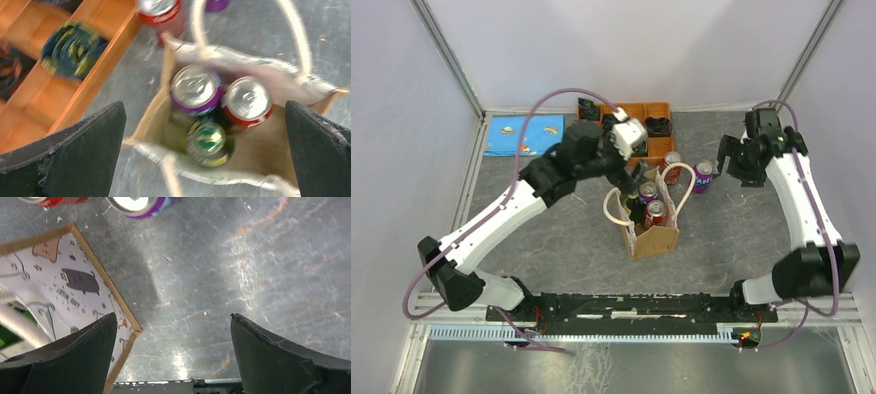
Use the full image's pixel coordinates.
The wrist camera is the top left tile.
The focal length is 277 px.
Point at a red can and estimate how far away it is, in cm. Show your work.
Location: (247, 101)
Edge pixels: (233, 81), (259, 123)
Apparent span = sqrt((259 - 233)^2 + (123 - 81)^2) = 49 px
Real span ≈ 6.0 cm
Distance from the camera = focal length * real span / apparent span = 277 * 6.0 / 49 = 33.9 cm
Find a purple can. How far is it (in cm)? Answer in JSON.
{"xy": [196, 87], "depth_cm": 34.3}
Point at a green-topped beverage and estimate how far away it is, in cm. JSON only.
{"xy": [208, 141], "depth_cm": 25.3}
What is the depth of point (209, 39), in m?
0.484
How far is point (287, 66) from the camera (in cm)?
30.8
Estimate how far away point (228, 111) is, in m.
0.337
